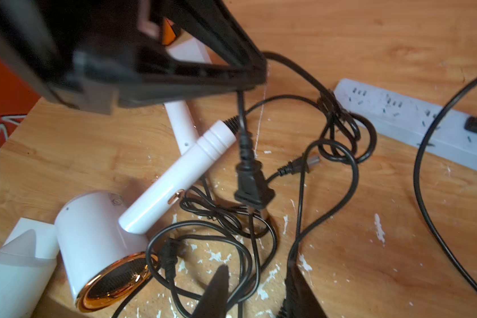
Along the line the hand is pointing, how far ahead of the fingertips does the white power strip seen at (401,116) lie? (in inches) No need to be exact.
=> 7 in
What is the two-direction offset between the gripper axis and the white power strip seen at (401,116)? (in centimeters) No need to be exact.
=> right: 17 cm, up: 4 cm
